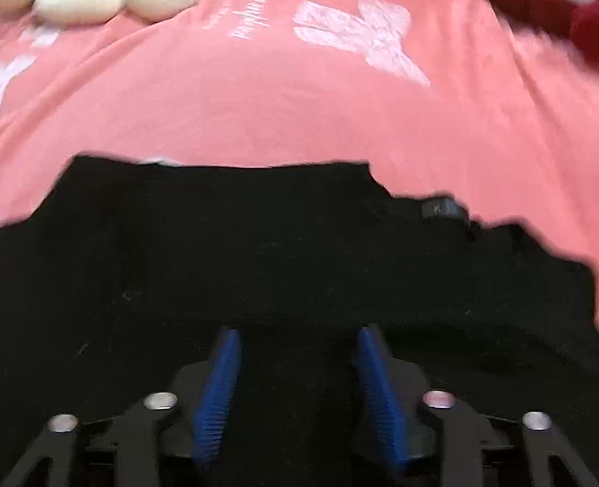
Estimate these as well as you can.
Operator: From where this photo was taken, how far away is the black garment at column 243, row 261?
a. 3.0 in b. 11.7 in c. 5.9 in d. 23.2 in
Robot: c
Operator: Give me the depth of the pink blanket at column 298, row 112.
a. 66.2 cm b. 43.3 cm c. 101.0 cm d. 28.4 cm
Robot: d
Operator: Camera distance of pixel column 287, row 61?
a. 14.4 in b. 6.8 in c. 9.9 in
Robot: a
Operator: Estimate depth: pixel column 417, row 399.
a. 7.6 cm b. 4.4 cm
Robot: a
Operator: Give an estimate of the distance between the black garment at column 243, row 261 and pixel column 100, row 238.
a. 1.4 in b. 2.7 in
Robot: b
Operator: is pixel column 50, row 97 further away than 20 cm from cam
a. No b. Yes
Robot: b
